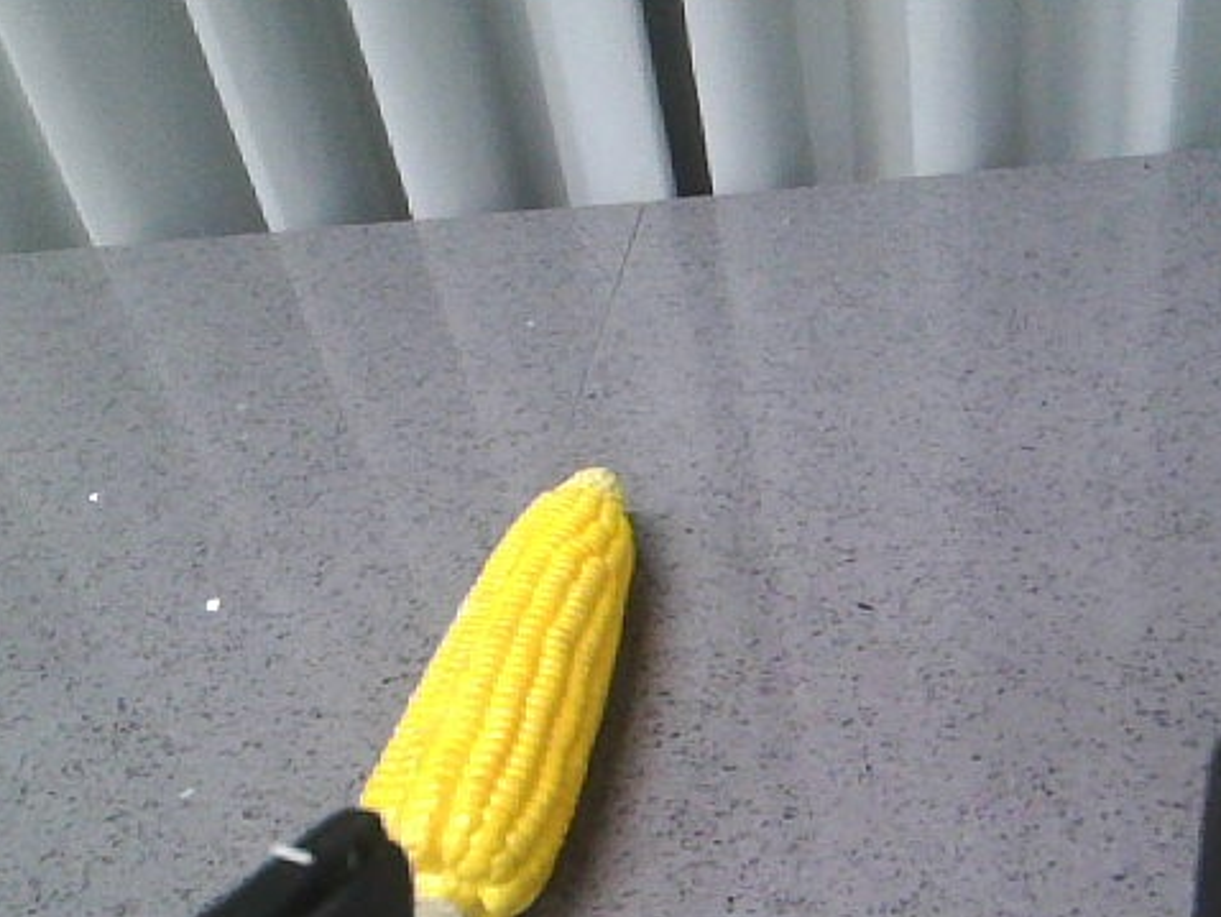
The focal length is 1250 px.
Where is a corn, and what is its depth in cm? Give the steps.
Location: (481, 767)
Edge pixels: (432, 658), (592, 743)
Size in pixels = √((592 - 432)² + (743 - 658)²) = 181 px
Real size ≈ 4.9 cm
Distance from the camera = focal length · real size / size in pixels = 1250 · 4.9 / 181 = 33.8 cm
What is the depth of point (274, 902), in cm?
9.4
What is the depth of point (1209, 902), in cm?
11.6
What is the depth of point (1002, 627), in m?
0.393
